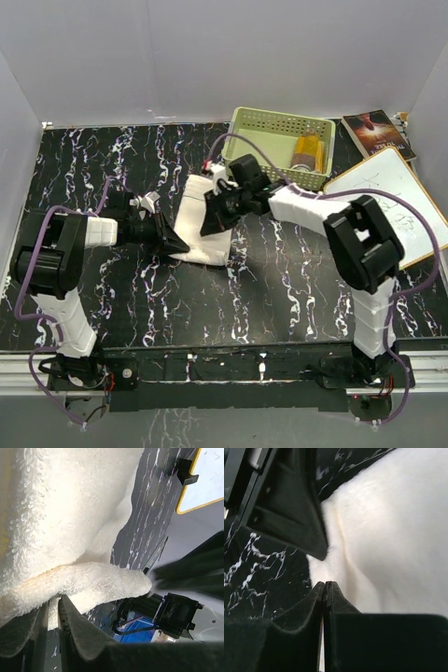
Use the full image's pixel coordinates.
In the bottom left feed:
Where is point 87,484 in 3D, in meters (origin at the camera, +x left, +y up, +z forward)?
(0.012, 0.036, 0.124)

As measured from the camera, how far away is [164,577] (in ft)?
0.52

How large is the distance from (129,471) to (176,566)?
63mm

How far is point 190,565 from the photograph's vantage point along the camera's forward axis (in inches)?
6.06

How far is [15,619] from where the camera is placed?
3.71 inches

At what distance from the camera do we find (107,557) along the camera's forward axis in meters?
0.20

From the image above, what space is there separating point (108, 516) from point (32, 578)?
0.243 ft

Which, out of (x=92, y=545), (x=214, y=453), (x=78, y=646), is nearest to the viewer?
(x=78, y=646)

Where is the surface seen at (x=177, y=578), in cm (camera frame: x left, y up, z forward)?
(-3.6, -1.1, 15.6)

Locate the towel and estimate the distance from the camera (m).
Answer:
(44, 499), 0.096 m

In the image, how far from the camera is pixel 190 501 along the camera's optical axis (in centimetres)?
55.7

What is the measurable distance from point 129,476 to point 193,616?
1.460 ft

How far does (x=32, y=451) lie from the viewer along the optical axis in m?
0.08

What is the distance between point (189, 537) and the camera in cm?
81.8

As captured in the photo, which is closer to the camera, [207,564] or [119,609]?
[207,564]

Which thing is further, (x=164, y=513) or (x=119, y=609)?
(x=164, y=513)

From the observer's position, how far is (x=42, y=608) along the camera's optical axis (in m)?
0.12

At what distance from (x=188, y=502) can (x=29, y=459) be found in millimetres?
513
